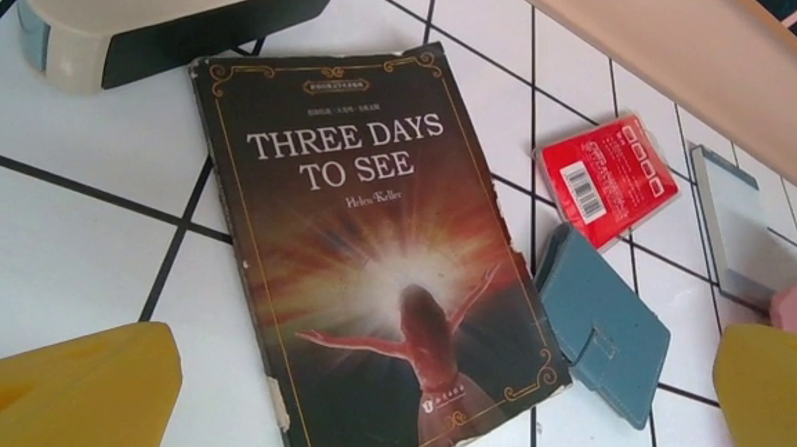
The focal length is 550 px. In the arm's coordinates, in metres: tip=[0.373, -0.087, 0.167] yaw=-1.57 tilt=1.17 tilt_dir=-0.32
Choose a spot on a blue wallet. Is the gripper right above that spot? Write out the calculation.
Blue wallet: at (601, 320)
Spot straight below the gripper: (193, 440)
Offset right in the picture: about 0.213 m
Offset up in the picture: about 0.076 m
Picture right, in the arm's axes = (cos(yaw), sin(yaw)) = (cos(-1.57), sin(-1.57)) = (0.001, -1.000)
Picture up, in the arm's axes = (-sin(yaw), cos(yaw)) = (1.000, 0.001)
Move = offset right * picture right + offset up * picture up = 0.213 * (0.001, -1.000) + 0.076 * (1.000, 0.001) = (0.076, -0.213) m
Target = tip + move = (0.373, -0.087) + (0.076, -0.213) = (0.449, -0.300) m
Length of the move = sqrt(0.076^2 + (-0.213)^2) = 0.226 m
Lined up (within 0.02 m)? 0.226 >= 0.02, so no
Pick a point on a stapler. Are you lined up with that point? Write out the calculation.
Stapler: at (166, 10)
Spot straight below the gripper: (193, 440)
Offset right in the picture: about -0.060 m
Offset up in the picture: about 0.152 m
Picture right, in the arm's axes = (cos(yaw), sin(yaw)) = (cos(-1.57), sin(-1.57)) = (0.001, -1.000)
Picture up, in the arm's axes = (-sin(yaw), cos(yaw)) = (1.000, 0.001)
Move = offset right * picture right + offset up * picture up = -0.060 * (0.001, -1.000) + 0.152 * (1.000, 0.001) = (0.152, 0.060) m
Target = tip + move = (0.373, -0.087) + (0.152, 0.060) = (0.525, -0.027) m
Length of the move = sqrt(0.152^2 + 0.060^2) = 0.163 m
Lined up (within 0.02 m)? 0.163 >= 0.02, so no
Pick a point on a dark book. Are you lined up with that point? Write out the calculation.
Dark book: at (373, 258)
Spot straight below the gripper: (193, 440)
Offset right in the picture: about 0.061 m
Offset up in the picture: about 0.082 m
Picture right, in the arm's axes = (cos(yaw), sin(yaw)) = (cos(-1.57), sin(-1.57)) = (0.001, -1.000)
Picture up, in the arm's axes = (-sin(yaw), cos(yaw)) = (1.000, 0.001)
Move = offset right * picture right + offset up * picture up = 0.061 * (0.001, -1.000) + 0.082 * (1.000, 0.001) = (0.082, -0.061) m
Target = tip + move = (0.373, -0.087) + (0.082, -0.061) = (0.455, -0.148) m
Length of the move = sqrt(0.082^2 + (-0.061)^2) = 0.102 m
Lined up (within 0.02 m)? 0.102 >= 0.02, so no
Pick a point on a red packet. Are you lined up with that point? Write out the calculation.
Red packet: at (604, 178)
Spot straight below the gripper: (193, 440)
Offset right in the picture: about 0.247 m
Offset up in the picture: about 0.190 m
Picture right, in the arm's axes = (cos(yaw), sin(yaw)) = (cos(-1.57), sin(-1.57)) = (0.001, -1.000)
Picture up, in the arm's axes = (-sin(yaw), cos(yaw)) = (1.000, 0.001)
Move = offset right * picture right + offset up * picture up = 0.247 * (0.001, -1.000) + 0.190 * (1.000, 0.001) = (0.190, -0.247) m
Target = tip + move = (0.373, -0.087) + (0.190, -0.247) = (0.563, -0.334) m
Length of the move = sqrt(0.190^2 + (-0.247)^2) = 0.312 m
Lined up (within 0.02 m)? 0.312 >= 0.02, so no
